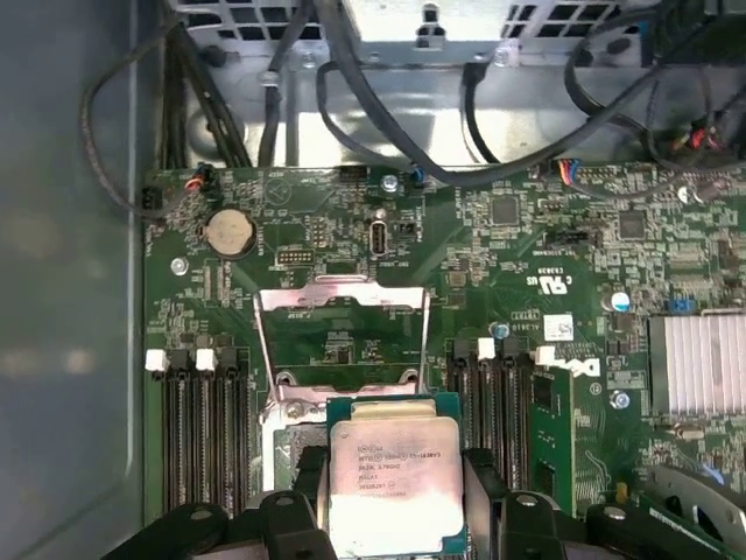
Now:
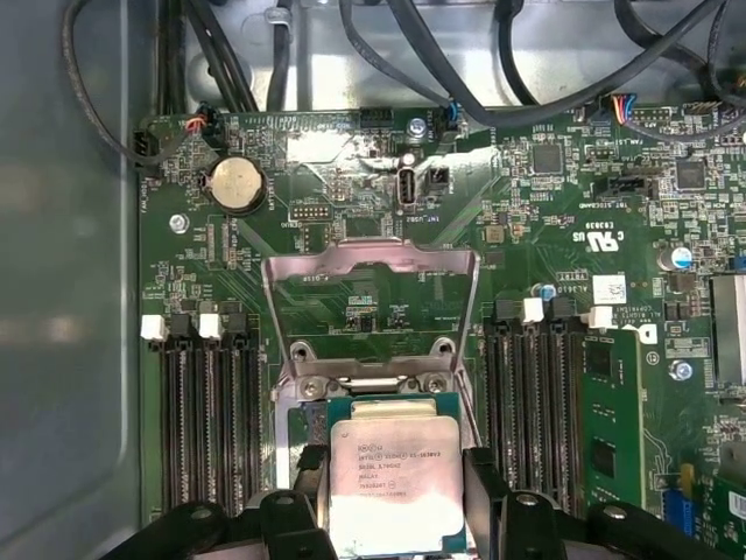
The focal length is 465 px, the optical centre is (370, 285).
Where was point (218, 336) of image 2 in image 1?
[213, 368]
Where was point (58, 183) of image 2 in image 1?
[77, 242]
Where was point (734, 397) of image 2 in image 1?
[667, 424]
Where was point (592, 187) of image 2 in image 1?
[545, 236]
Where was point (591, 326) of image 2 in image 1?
[537, 363]
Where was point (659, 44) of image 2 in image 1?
[602, 114]
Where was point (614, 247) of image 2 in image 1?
[563, 290]
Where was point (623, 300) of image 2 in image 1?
[570, 337]
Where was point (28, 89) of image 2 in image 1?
[54, 167]
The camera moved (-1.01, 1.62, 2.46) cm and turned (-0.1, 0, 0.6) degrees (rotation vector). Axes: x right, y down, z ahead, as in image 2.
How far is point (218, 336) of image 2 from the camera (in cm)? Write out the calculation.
Same point in image 1: (213, 368)
Lens distortion: small
Without the rotation = (213, 368) rotated by (0.1, 0, -0.6) degrees = (214, 369)
Parallax in y = 369 - 336 = 33 px
Pixels from centre = 369 - 285 = 84 px
Depth = (focal length × move down - pixels from centre × move ahead) / parallax = (465 × 1.62 - 84 × 2.46) / 33 = (753.3 - 206.64) / 33 = 546.66 / 33 = 16.6 cm
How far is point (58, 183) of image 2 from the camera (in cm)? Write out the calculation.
Same point in image 1: (77, 242)
Lens distortion: small
Without the rotation = (77, 242) rotated by (0.1, 0, -0.6) degrees = (77, 244)
Parallax in y = 244 - 183 = 61 px
Pixels from centre = 244 - 285 = -41 px
Depth = (focal length × move down - pixels from centre × move ahead) / parallax = (465 × 1.62 - (-41) × 2.46) / 61 = (753.3 - (-100.86)) / 61 = 854.16 / 61 = 14.0 cm
